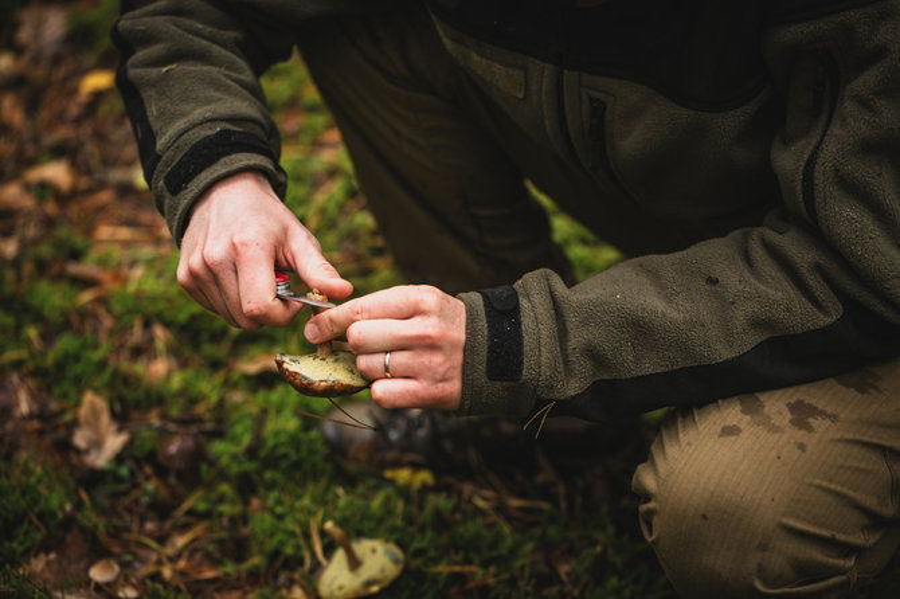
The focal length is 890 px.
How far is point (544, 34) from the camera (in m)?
0.620
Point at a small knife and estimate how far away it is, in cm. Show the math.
Position in the image: (292, 296)
Endpoints: (276, 282), (336, 306)
Span in pixels = sqrt((336 - 276)**2 + (306 - 282)**2) = 65 px
Physical span ~ 4.4 cm
Distance from the camera = focal length * physical span / span in pixels = 890 * 4.4 / 65 = 60.2 cm
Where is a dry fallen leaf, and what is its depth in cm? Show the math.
Position in the image: (97, 431)
Endpoints: (89, 391), (104, 465)
Span in pixels = sqrt((104 - 89)**2 + (465 - 391)**2) = 76 px
Physical span ~ 7.0 cm
Distance from the camera = focal length * physical span / span in pixels = 890 * 7.0 / 76 = 82.0 cm
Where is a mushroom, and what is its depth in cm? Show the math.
Position in the image: (321, 368)
Endpoints: (278, 353), (355, 392)
Span in pixels = sqrt((355 - 278)**2 + (392 - 353)**2) = 86 px
Physical span ~ 5.7 cm
Distance from the camera = focal length * physical span / span in pixels = 890 * 5.7 / 86 = 59.0 cm
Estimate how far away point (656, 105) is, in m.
0.593
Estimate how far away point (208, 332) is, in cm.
95.6
